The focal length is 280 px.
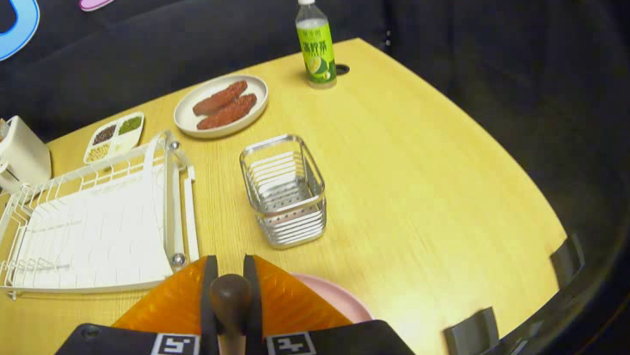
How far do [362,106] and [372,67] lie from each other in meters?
0.15

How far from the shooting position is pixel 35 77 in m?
0.43

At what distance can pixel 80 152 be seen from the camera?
497mm

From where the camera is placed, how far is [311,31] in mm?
427

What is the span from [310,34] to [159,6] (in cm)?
41.4

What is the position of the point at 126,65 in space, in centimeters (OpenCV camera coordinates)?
(-47.4, -33.3, 55.8)

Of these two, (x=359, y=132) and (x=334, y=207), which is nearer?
(x=334, y=207)

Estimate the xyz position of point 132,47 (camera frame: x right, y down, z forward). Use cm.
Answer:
(-44.2, -37.8, 53.1)

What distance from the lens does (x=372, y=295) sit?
27.5 cm

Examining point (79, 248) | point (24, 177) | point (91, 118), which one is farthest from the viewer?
point (91, 118)

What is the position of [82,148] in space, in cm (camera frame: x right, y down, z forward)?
(-54.8, -6.7, 50.6)

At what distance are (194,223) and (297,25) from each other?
1.342 ft

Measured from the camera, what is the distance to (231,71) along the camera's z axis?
2.324 ft

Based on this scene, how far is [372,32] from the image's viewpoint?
832mm

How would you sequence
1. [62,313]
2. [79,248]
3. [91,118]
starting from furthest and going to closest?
[91,118], [79,248], [62,313]

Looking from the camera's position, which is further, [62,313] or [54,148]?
[54,148]

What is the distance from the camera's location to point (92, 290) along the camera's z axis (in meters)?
0.26

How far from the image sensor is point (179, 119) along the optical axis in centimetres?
48.8

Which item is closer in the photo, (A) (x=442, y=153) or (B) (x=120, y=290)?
(B) (x=120, y=290)

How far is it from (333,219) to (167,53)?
2.054 ft

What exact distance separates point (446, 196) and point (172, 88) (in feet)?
2.35

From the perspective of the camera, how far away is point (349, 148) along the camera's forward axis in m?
0.42

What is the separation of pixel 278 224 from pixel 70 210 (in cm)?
41.7
